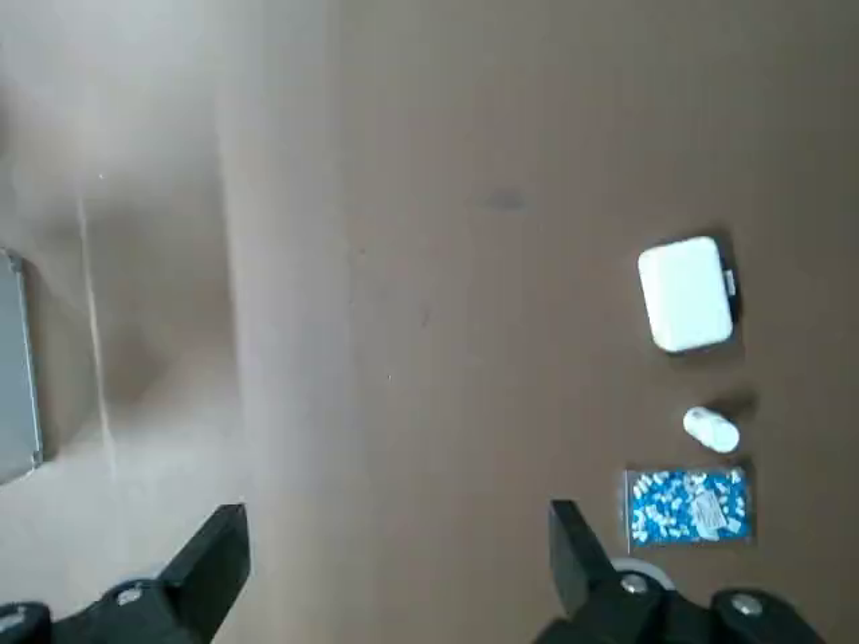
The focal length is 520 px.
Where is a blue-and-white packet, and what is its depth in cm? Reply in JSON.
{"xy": [685, 507], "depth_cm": 56.5}
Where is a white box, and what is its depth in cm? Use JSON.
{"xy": [687, 294], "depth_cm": 52.3}
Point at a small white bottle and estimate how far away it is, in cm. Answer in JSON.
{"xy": [710, 428], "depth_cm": 52.1}
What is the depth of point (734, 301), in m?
0.55
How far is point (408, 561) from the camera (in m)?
0.59
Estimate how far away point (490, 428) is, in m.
0.58
